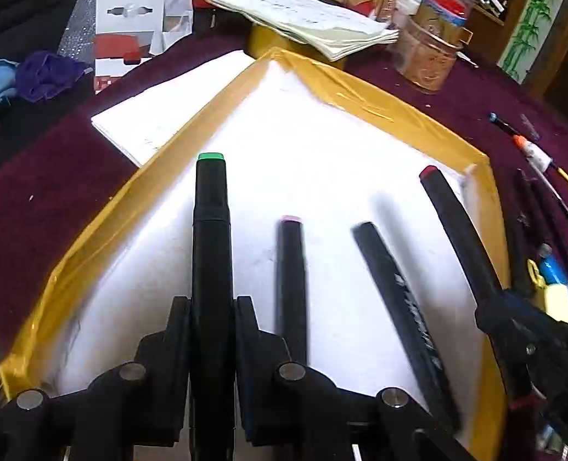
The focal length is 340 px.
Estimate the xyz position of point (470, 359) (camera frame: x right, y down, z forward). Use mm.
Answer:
(128, 83, 188)

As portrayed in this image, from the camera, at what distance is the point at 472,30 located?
0.98 metres

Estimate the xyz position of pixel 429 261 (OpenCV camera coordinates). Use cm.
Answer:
(10.6, 2.2, 22.6)

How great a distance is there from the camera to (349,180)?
24.5 centimetres

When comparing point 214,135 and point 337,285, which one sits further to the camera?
point 214,135

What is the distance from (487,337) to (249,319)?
0.582 ft

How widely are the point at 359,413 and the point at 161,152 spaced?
0.15 meters

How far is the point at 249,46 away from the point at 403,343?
0.31 meters

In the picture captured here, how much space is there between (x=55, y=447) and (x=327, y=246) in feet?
0.58

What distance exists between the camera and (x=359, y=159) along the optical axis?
26.3 centimetres

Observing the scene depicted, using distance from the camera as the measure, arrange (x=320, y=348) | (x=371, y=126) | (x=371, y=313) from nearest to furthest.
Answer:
(x=320, y=348), (x=371, y=313), (x=371, y=126)

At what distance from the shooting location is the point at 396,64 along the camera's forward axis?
0.40 meters

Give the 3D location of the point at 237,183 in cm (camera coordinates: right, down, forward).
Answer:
(-2.9, -3.0, 21.2)

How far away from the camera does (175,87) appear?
25.2cm

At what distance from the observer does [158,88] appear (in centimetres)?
24.6

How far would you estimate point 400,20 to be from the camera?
372 mm

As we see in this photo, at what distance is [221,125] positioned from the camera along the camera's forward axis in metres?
0.23

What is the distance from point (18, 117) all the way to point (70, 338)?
2.545 ft

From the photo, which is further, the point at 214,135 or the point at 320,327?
the point at 214,135

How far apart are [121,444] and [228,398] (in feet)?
0.15

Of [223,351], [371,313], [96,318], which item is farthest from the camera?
[371,313]

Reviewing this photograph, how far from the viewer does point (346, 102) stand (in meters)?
0.29
